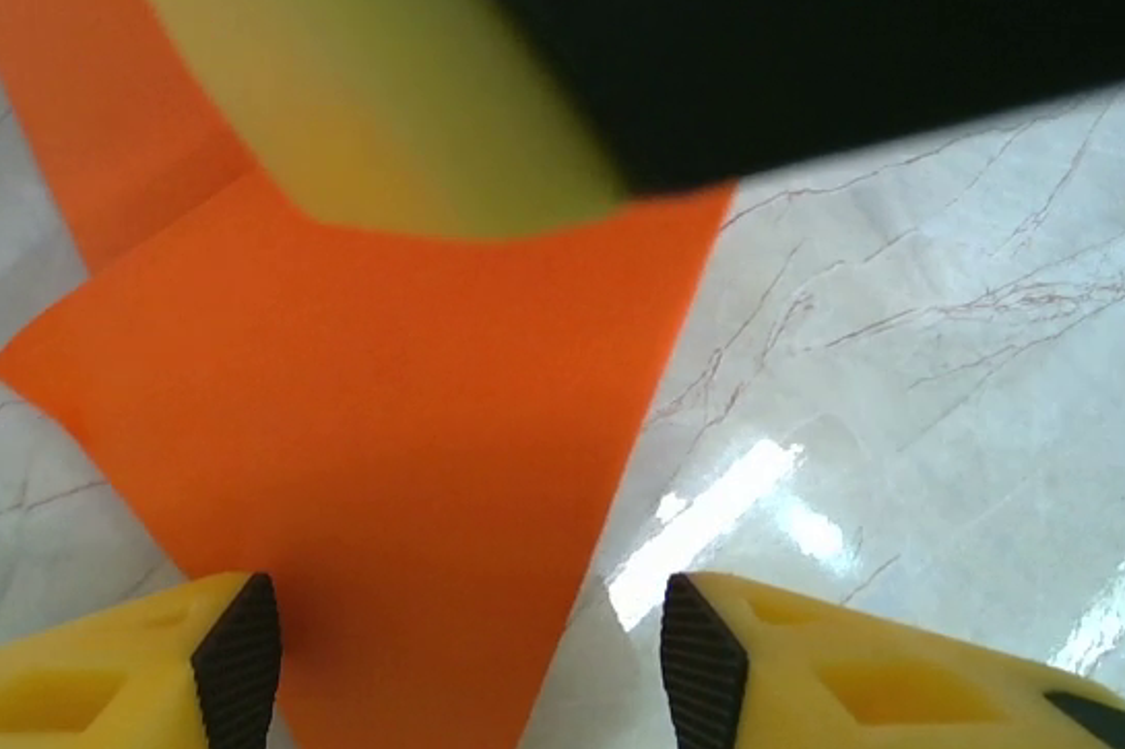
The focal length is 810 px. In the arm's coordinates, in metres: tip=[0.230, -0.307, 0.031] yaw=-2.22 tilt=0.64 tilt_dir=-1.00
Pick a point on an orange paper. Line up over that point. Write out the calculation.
Orange paper: at (372, 428)
Spot straight below the gripper: (441, 587)
Gap right in the image ≈ -0.009 m
Gap up in the image ≈ 0.021 m
Image right, in the arm's axes = (cos(yaw), sin(yaw)) = (cos(-2.22), sin(-2.22)) = (-0.605, -0.797)
Image up, in the arm's axes = (-sin(yaw), cos(yaw)) = (0.797, -0.605)
Move = gap right * image right + gap up * image up = -0.009 * (-0.605, -0.797) + 0.021 * (0.797, -0.605) = (0.022, -0.006) m
Target = tip + move = (0.230, -0.307) + (0.022, -0.006) = (0.252, -0.313) m
Length of the move = sqrt(0.022^2 + (-0.006)^2) = 0.023 m
Lined up already (within 0.02 m)? 0.023 >= 0.02, so no
